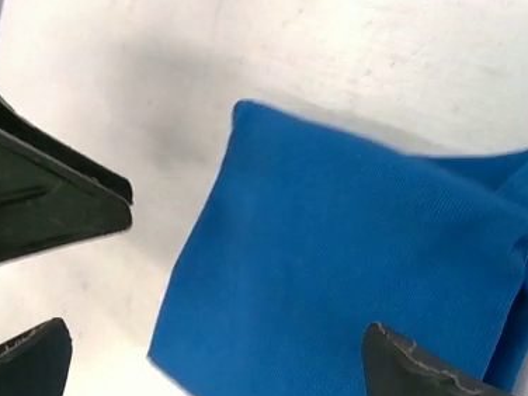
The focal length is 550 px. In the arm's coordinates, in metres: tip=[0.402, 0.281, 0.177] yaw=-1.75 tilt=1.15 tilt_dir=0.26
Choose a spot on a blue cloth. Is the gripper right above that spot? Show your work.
Blue cloth: pixel (329, 232)
Going straight down, the gripper lands at: (423, 331)
Gap right in the picture ≈ -0.044 m
Gap up in the picture ≈ 0.049 m
Picture right, in the arm's axes = (cos(yaw), sin(yaw)) = (cos(-1.75), sin(-1.75)) = (-0.178, -0.984)
Picture up, in the arm's axes = (-sin(yaw), cos(yaw)) = (0.984, -0.178)
Move = gap right * picture right + gap up * picture up = -0.044 * (-0.178, -0.984) + 0.049 * (0.984, -0.178) = (0.056, 0.035) m
New position = tip + move = (0.402, 0.281) + (0.056, 0.035) = (0.458, 0.316) m
Distance to move = sqrt(0.056^2 + 0.035^2) = 0.066 m
Lined up (within 0.02 m)? 0.066 >= 0.02, so no
